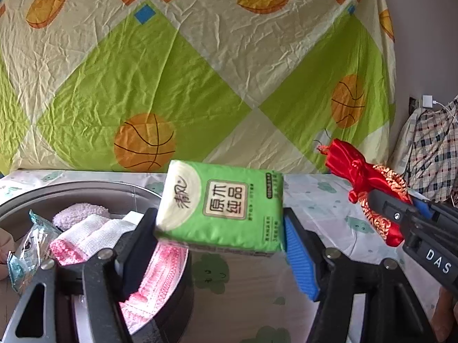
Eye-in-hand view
To reach the horizontal middle of the picture, the pink-and-white knitted cloth at [96, 233] must slide right.
Relative to the green tissue pack, the pink-and-white knitted cloth at [96, 233] is on the left in the image.
the pink-and-white knitted cloth at [96, 233] is the destination; in depth from the camera, the green tissue pack goes farther
